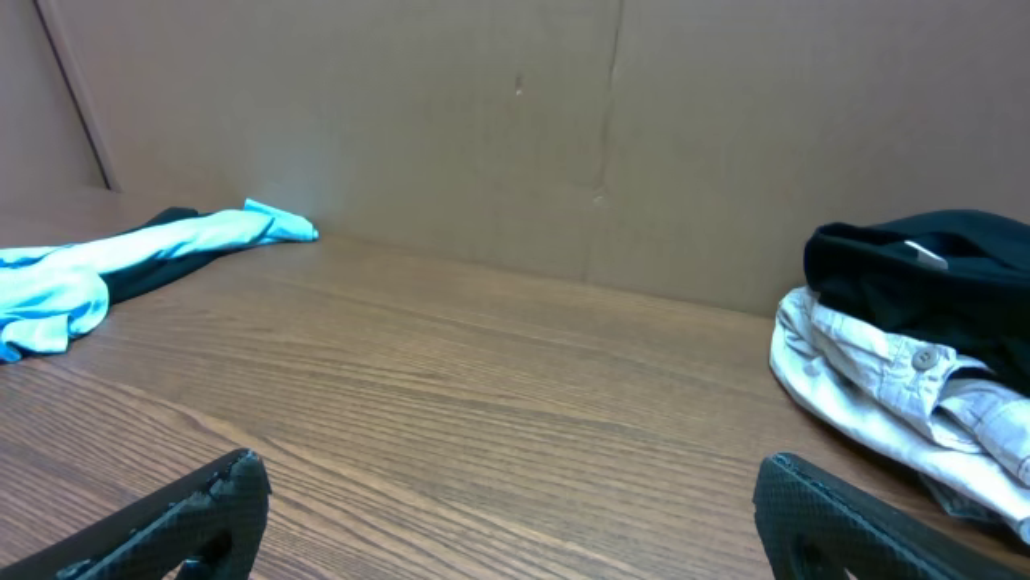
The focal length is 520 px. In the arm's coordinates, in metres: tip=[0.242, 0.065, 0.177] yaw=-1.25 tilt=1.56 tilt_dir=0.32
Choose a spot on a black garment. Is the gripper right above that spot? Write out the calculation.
Black garment: pixel (956, 306)
Spot straight below the gripper: below the image
Error right in the image ≈ 0.291 m
Error up in the image ≈ 0.229 m
Image right, in the arm's axes = (cos(yaw), sin(yaw)) = (cos(-1.25), sin(-1.25)) = (0.315, -0.949)
Image up, in the arm's axes = (-sin(yaw), cos(yaw)) = (0.949, 0.315)
Move = error right × image right + error up × image up = 0.291 × (0.315, -0.949) + 0.229 × (0.949, 0.315) = (0.309, -0.204) m
Target = tip + move = (0.242, 0.065) + (0.309, -0.204) = (0.551, -0.139) m
Length of the move = √(0.309² + (-0.204)²) = 0.370 m
Lined up (within 0.02 m)? 0.370 ≥ 0.02, so no
